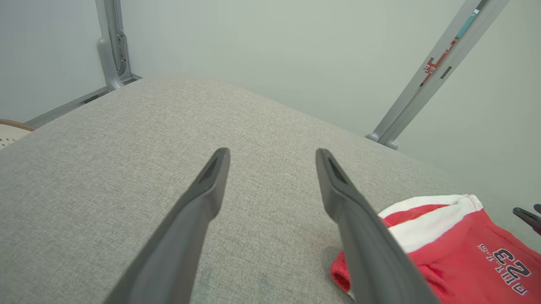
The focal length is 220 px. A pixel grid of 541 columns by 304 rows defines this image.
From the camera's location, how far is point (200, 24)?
0.66m

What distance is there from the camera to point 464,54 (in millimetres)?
509

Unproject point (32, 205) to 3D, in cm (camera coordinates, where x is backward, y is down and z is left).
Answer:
(-17.9, 4.9, 21.5)

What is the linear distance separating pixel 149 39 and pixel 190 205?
2.968 feet

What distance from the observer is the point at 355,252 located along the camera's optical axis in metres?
0.07

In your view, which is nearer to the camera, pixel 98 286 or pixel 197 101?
pixel 98 286

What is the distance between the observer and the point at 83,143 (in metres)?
0.24

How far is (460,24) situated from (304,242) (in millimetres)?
629

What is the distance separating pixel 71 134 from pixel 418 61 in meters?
0.73

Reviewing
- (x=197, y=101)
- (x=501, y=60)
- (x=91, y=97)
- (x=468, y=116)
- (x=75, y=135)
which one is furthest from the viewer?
(x=91, y=97)

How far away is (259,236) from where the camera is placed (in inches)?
8.23

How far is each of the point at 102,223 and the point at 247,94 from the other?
31.2 centimetres

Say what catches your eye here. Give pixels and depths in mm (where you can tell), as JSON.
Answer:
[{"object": "slanted strut", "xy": [425, 89], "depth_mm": 585}, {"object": "upright metal post", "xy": [110, 45]}]

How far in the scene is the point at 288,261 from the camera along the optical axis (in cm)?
19.9

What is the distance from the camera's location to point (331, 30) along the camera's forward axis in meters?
0.57

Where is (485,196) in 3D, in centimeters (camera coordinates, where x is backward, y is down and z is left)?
(-38.1, 8.2, -39.4)

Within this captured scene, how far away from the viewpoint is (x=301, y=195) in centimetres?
25.6

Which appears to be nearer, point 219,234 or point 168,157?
point 219,234
